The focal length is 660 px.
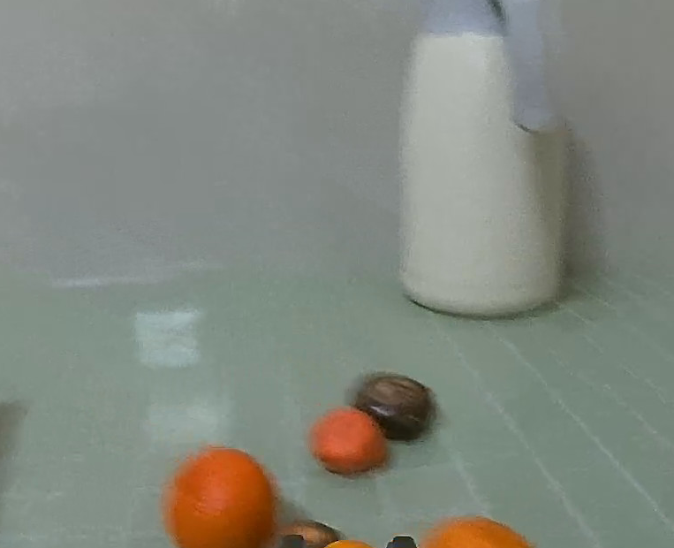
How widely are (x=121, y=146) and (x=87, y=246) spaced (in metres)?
0.096

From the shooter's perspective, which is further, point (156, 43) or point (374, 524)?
point (156, 43)

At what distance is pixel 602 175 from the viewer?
1.941 ft

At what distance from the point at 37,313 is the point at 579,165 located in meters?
0.508

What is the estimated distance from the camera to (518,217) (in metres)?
0.458

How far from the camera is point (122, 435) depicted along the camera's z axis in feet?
1.051

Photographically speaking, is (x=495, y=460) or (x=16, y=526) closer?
(x=16, y=526)

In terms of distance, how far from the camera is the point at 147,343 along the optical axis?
45.2 centimetres

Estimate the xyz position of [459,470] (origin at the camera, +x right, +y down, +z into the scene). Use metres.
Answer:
(0.054, 0.086, 0.279)

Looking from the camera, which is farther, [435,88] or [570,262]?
[570,262]

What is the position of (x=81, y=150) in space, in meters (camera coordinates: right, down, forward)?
(-0.226, -0.116, 0.557)

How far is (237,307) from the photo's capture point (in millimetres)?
526

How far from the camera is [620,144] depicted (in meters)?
0.585

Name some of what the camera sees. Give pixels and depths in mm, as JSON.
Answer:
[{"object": "green gridded mat", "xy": [659, 456], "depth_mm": 279}]

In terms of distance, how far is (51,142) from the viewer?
0.553 meters

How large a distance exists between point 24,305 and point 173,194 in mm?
173

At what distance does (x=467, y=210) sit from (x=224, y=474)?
0.975 feet

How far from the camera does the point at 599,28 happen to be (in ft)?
1.836
